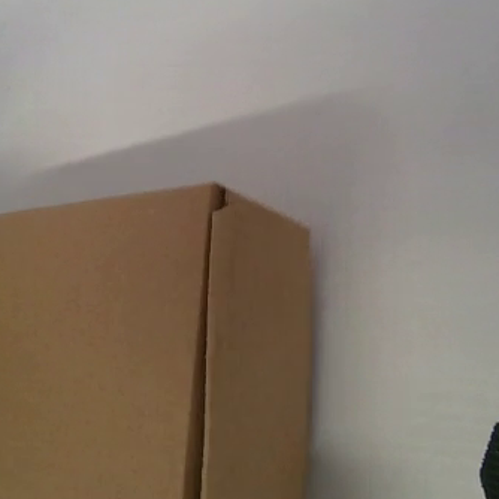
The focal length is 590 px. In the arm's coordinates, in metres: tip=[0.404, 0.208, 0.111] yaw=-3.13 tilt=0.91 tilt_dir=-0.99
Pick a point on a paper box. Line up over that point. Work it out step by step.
Paper box: pixel (93, 386)
Going straight down, the gripper lands at: (417, 428)
Gap right in the picture: about -0.074 m
Gap up in the picture: about 0.012 m
Picture right, in the arm's axes = (cos(yaw), sin(yaw)) = (cos(-3.13), sin(-3.13)) = (-1.000, -0.012)
Picture up, in the arm's axes = (-sin(yaw), cos(yaw)) = (0.012, -1.000)
Move = gap right * picture right + gap up * picture up = -0.074 * (-1.000, -0.012) + 0.012 * (0.012, -1.000) = (0.074, -0.011) m
Goal = tip + move = (0.404, 0.208) + (0.074, -0.011) = (0.478, 0.197) m
Length of the move = sqrt(0.074^2 + (-0.011)^2) = 0.075 m
Lined up to begin with (within 0.02 m)? 0.075 >= 0.02, so no
